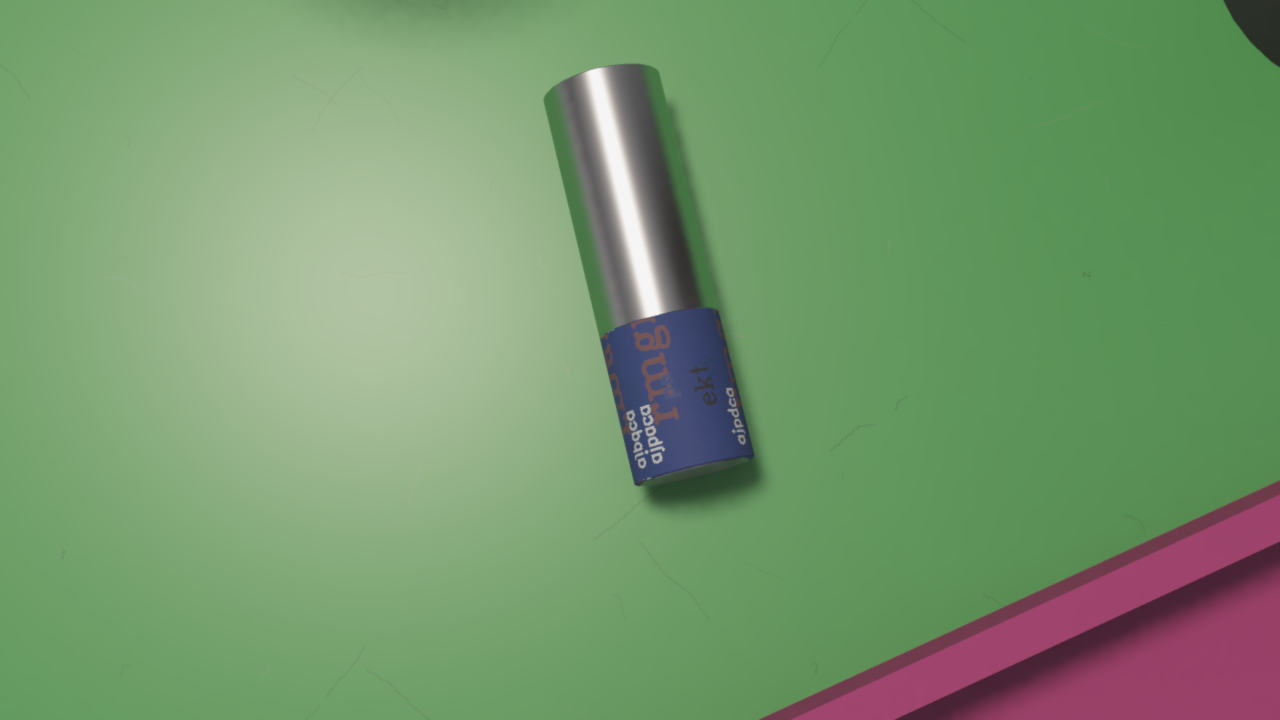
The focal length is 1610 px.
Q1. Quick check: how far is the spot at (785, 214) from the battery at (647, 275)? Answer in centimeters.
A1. 4 cm

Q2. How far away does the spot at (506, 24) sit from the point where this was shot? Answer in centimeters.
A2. 30 cm

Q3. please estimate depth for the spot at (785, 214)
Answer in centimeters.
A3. 29 cm

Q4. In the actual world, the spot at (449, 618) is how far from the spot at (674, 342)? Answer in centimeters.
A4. 6 cm

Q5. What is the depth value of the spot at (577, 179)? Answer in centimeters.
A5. 27 cm

